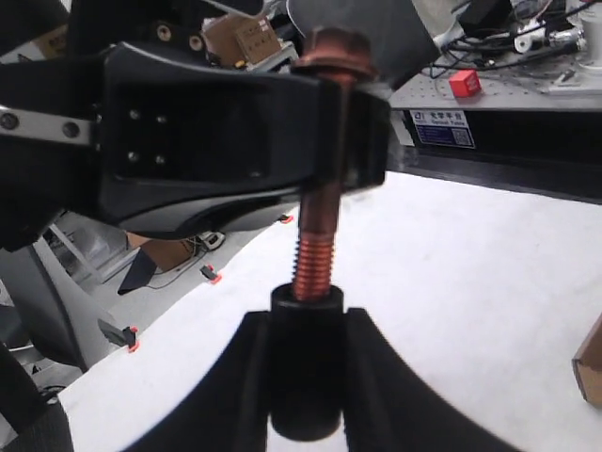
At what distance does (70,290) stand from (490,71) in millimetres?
853

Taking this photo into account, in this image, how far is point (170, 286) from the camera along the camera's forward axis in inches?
97.65

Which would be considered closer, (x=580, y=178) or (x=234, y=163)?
(x=234, y=163)

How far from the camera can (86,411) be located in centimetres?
62.3

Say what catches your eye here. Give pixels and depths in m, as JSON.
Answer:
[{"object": "sleeve", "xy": [307, 378], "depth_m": 0.104}, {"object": "bolt", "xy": [320, 201], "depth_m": 0.107}]

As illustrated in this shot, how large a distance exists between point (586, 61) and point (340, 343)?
0.66 meters

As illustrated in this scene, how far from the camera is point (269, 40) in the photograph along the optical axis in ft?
7.53

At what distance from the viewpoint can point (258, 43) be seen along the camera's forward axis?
7.485ft

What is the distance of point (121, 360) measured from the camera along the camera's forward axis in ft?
2.23

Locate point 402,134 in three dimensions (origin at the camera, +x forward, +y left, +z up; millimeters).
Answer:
(862, -183, 134)

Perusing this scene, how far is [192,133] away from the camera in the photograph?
126 millimetres

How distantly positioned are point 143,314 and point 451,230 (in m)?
2.13

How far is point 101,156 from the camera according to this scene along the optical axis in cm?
13.7

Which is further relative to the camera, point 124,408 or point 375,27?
point 375,27

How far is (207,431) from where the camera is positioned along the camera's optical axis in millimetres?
70

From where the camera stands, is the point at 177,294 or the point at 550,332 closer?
the point at 550,332

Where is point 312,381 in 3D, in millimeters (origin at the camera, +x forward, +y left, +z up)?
(104, -2, -39)

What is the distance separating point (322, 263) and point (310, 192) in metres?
0.02
